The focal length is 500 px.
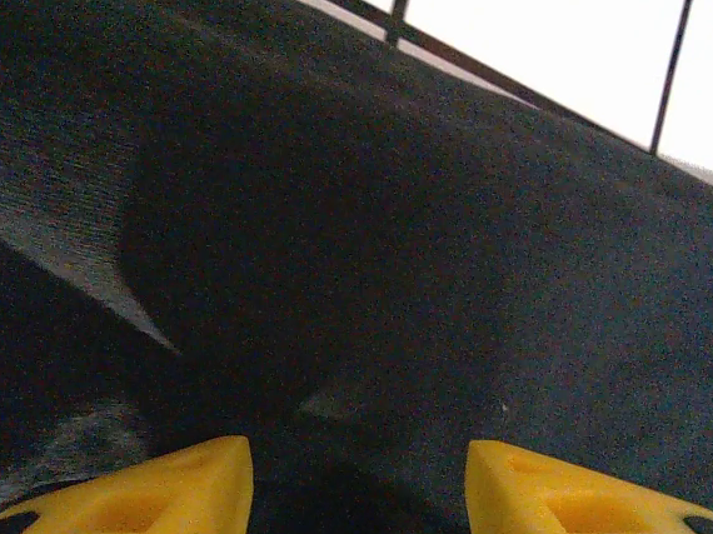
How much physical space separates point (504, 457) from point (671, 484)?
136mm

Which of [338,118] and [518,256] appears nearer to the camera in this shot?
[338,118]

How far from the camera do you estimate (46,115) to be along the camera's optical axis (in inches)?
3.40

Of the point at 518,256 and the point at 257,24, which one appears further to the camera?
the point at 518,256

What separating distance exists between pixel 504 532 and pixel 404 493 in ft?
0.178

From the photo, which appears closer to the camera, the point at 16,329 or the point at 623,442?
the point at 16,329

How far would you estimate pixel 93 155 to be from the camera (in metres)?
0.090

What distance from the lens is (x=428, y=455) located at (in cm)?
12.4

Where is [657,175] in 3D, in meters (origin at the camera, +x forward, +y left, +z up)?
(0.159, -0.096, 0.029)

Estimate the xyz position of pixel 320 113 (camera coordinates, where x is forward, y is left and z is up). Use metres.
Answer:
(0.107, 0.008, 0.033)

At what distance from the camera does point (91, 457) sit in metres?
0.092

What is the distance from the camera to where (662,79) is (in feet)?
0.530

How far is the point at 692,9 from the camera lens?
165 millimetres

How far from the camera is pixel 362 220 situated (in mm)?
114

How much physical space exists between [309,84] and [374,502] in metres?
0.098

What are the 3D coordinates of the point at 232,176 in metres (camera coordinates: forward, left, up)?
(0.100, 0.025, 0.018)

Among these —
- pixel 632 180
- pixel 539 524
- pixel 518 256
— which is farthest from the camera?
pixel 632 180

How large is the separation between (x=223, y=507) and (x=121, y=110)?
7.2cm

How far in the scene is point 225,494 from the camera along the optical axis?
7.5cm

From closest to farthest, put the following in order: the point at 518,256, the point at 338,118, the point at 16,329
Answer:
the point at 16,329 < the point at 338,118 < the point at 518,256

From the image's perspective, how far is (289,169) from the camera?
0.105 meters

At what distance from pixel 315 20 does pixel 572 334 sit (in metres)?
0.109

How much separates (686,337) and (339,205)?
137 millimetres
